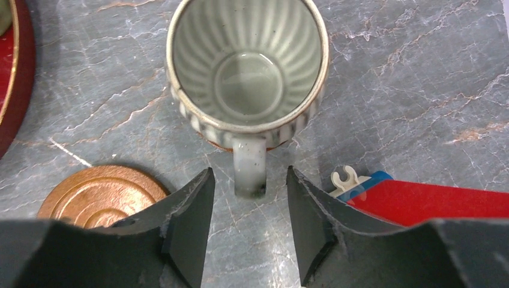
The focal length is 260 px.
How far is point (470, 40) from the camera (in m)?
0.225
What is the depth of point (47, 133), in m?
0.212
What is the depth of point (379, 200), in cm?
14.5
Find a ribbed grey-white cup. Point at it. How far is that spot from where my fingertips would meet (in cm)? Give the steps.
Where the fingertips would meet: at (250, 174), depth ≈ 15.0 cm
Ribbed grey-white cup: at (248, 66), depth ≈ 20.5 cm
Forward = object depth - fingertip depth = 20.5 - 15.0 = 5.5 cm
Right of the fingertips ≈ -0.2 cm
Down from the fingertips ≈ -7.9 cm
Total distance = sqrt(forward^2 + right^2 + down^2) = sqrt(5.5^2 + (-0.2)^2 + (-7.9)^2) = 9.6 cm
